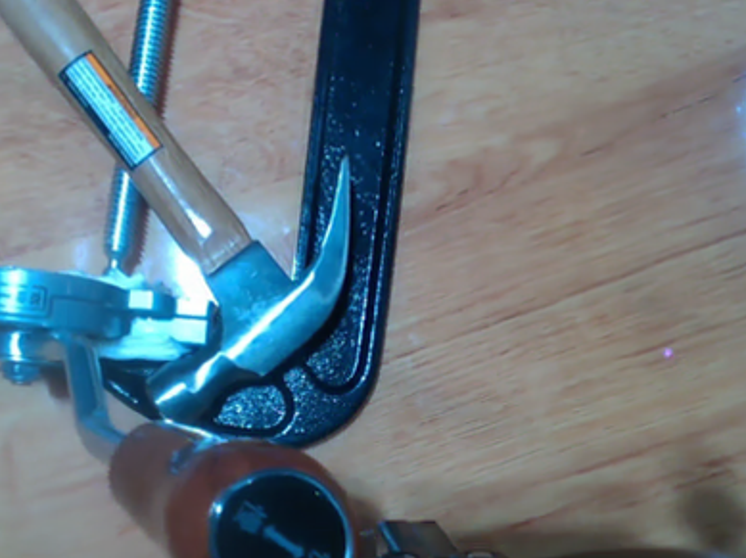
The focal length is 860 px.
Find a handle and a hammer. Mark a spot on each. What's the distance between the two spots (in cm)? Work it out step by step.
Handle: pixel (185, 194), depth ≈ 38.4 cm
Hammer: pixel (275, 307), depth ≈ 37.6 cm
Difference across the image ≈ 6.4 cm
Depth difference = 38.4 - 37.6 = 0.8 cm
Total distance = √(difference across the image² + depth difference²) = √(6.4² + 0.8²) = 6.4 cm
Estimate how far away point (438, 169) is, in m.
0.42
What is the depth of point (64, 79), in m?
0.39
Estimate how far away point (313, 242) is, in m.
0.41
